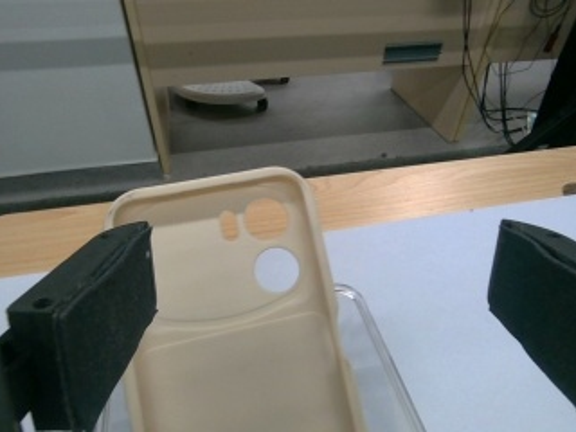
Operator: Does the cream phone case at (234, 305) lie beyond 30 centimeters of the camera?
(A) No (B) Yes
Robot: (A) No
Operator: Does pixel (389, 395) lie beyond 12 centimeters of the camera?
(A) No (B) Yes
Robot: (B) Yes
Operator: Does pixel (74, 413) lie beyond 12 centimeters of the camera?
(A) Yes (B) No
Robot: (B) No
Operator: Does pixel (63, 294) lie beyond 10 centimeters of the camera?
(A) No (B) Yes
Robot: (A) No
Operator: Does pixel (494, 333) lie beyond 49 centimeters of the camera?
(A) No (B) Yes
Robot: (A) No
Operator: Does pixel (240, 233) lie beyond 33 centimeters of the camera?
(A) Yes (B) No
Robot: (B) No
